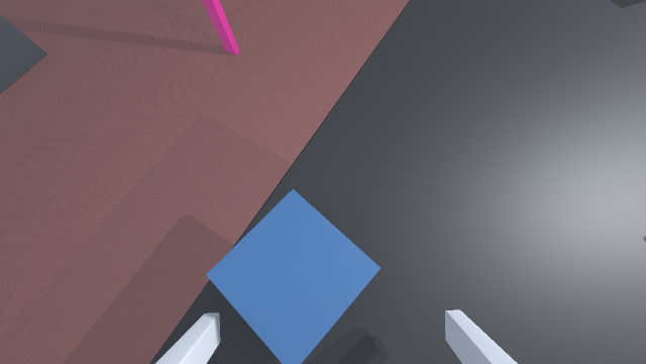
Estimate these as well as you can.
Of the two, pixel (x=492, y=8) and the cube at (x=293, y=277), which is closest to the camera?

The cube at (x=293, y=277).

Of the two, pixel (x=113, y=266) and pixel (x=181, y=142), which is closest to the camera?

Pixel (x=113, y=266).

Of the two, pixel (x=147, y=7) and pixel (x=327, y=61), which is closest to the camera?

Pixel (x=327, y=61).

What is the distance between the camera and pixel (x=79, y=200) in meters?

1.20 m.

Let me know the depth of pixel (x=267, y=84). Answer in meters.

1.38 m.

